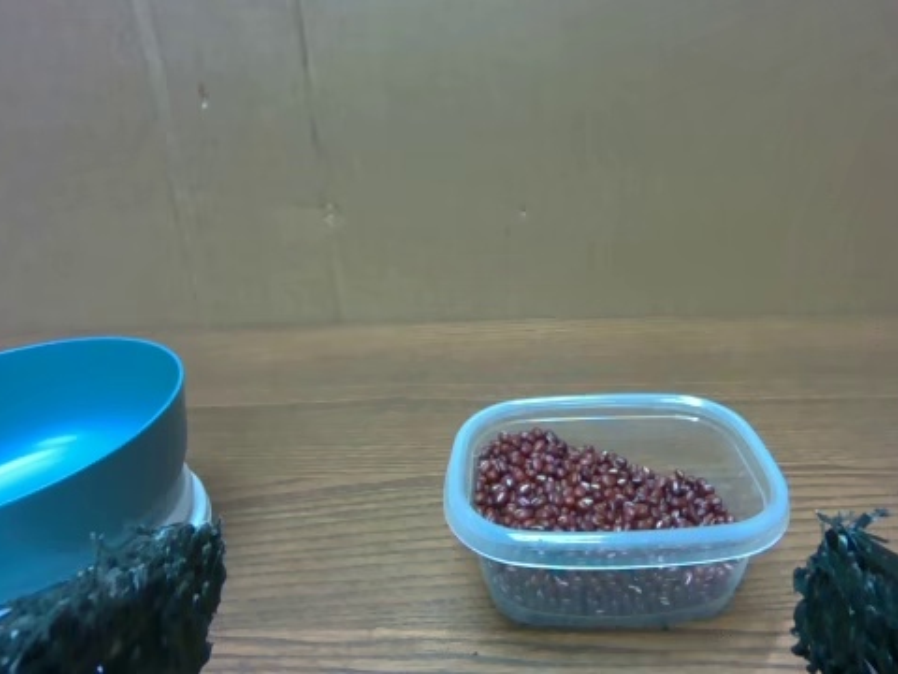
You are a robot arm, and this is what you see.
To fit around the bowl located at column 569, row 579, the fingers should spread 6.0 inches.
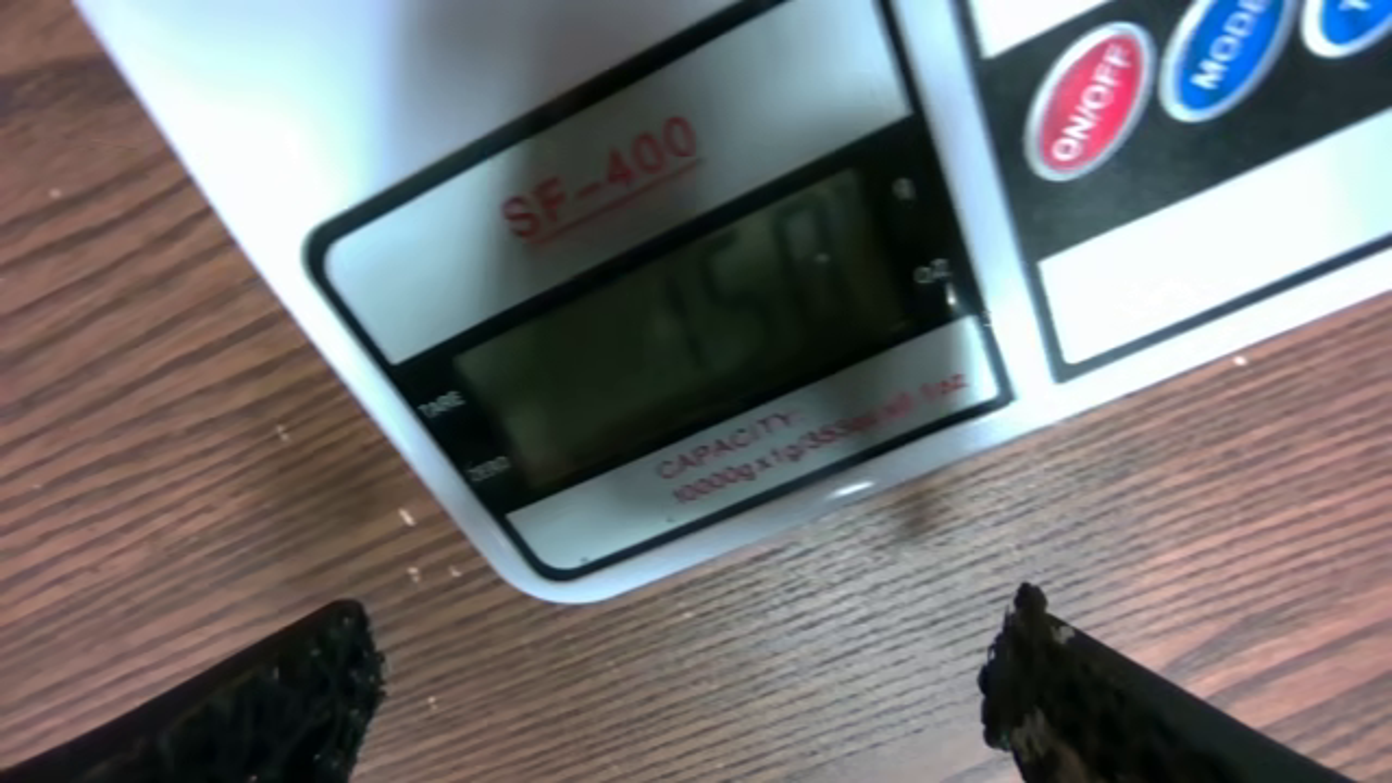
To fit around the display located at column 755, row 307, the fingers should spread 0.8 inches.
